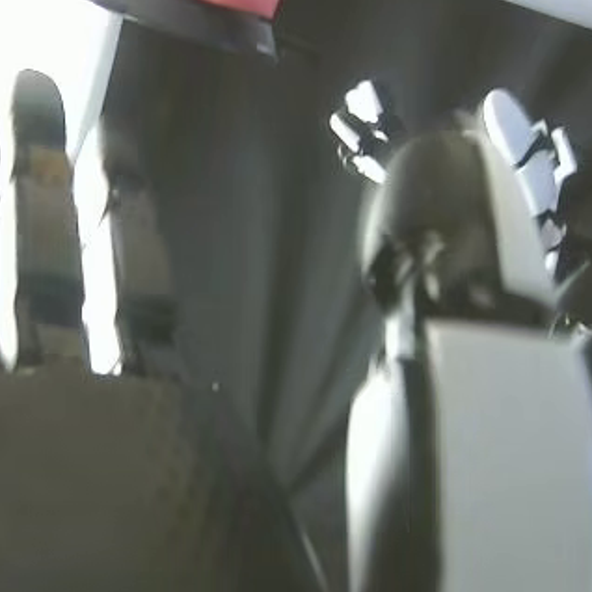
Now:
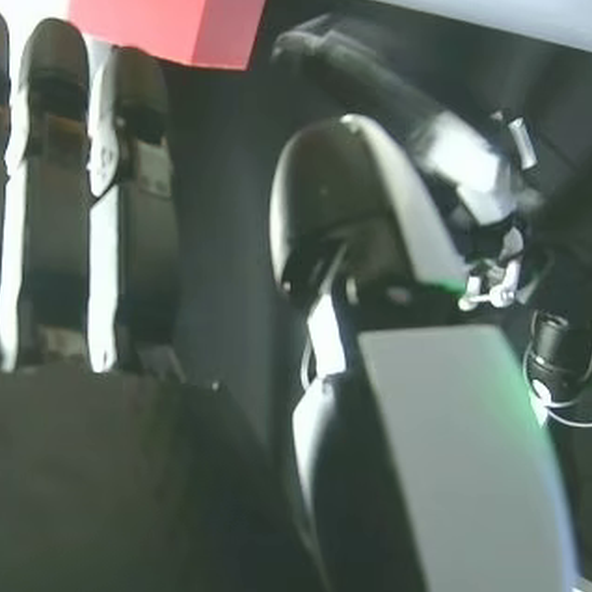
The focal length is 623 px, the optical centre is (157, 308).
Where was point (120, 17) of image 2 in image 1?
out of view
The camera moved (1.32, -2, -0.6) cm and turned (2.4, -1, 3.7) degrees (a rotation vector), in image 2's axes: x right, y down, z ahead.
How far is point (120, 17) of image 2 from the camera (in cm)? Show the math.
In image 1: out of view, so can't triangulate
Depth ≈ 44.4 cm
